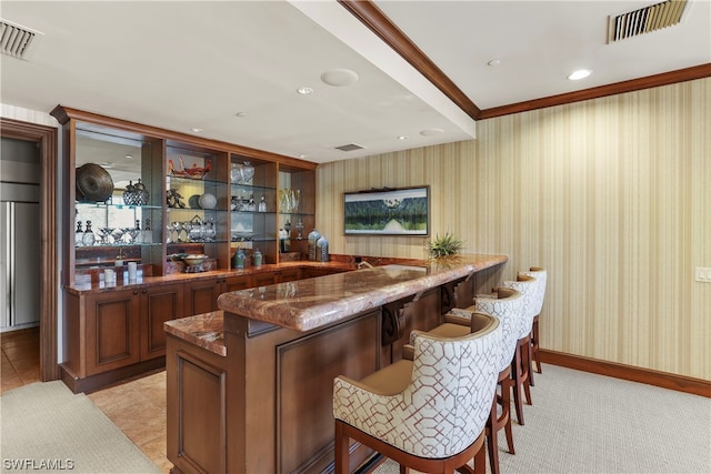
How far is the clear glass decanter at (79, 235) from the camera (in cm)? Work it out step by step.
Edge pixels: (79, 220), (79, 247)
True size ≈ 25.7 cm
Size in pixels = 247 - 220 = 27 px
Focal length ≈ 340 px
Depth = focal length × true size / size in pixels = 340 × 25.7 / 27 = 323.6 cm
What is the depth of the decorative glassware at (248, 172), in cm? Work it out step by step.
Edge pixels: (248, 161), (246, 184)
True size ≈ 32.6 cm
Size in pixels = √((248 - 246)² + (184 - 161)²) = 23 px
Depth = focal length × true size / size in pixels = 340 × 32.6 / 23 = 481.9 cm
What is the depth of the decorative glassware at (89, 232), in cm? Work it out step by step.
Edge pixels: (87, 220), (89, 246)
True size ≈ 25.8 cm
Size in pixels = √((89 - 87)² + (246 - 220)²) = 26 px
Depth = focal length × true size / size in pixels = 340 × 25.8 / 26 = 337.4 cm
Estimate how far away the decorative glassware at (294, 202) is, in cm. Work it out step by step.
Edge pixels: (293, 189), (293, 213)
True size ≈ 38.9 cm
Size in pixels = 213 - 189 = 24 px
Depth = focal length × true size / size in pixels = 340 × 38.9 / 24 = 551.1 cm
